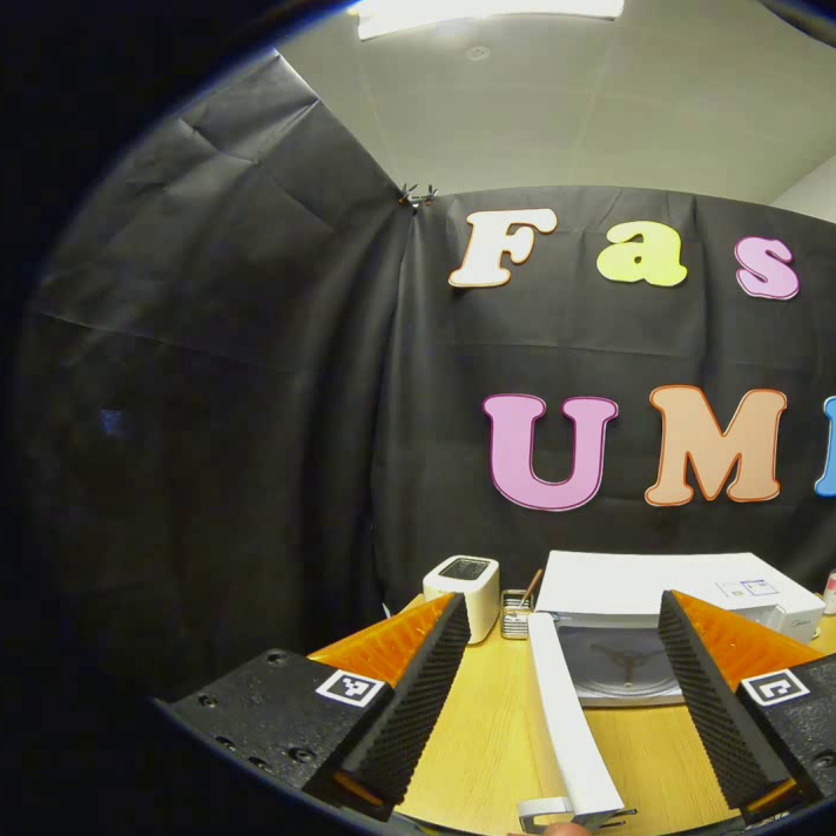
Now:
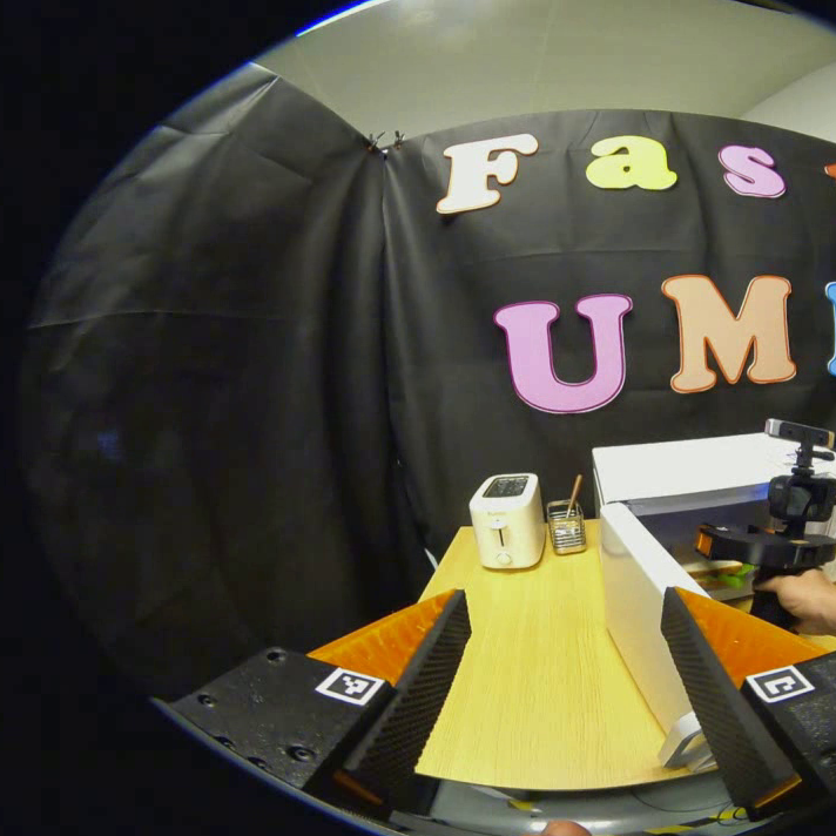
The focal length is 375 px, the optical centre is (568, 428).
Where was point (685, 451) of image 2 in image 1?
[633, 568]
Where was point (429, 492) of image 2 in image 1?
[394, 555]
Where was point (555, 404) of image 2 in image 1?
[529, 499]
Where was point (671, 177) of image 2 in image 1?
[681, 273]
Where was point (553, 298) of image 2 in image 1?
[542, 394]
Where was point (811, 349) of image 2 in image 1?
[800, 467]
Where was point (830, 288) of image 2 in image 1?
[829, 403]
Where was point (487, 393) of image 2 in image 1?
[467, 474]
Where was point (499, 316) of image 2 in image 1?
[488, 404]
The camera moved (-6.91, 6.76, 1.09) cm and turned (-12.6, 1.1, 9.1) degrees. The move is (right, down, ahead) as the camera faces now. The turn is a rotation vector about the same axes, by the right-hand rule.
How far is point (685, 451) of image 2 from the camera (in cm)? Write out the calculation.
In image 1: (633, 568)
Lens distortion: too large to triangulate
Depth by eye ≈ 60.1 cm
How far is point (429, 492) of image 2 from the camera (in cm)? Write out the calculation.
In image 1: (394, 555)
Lens distortion: too large to triangulate
Depth by eye ≈ 89.3 cm
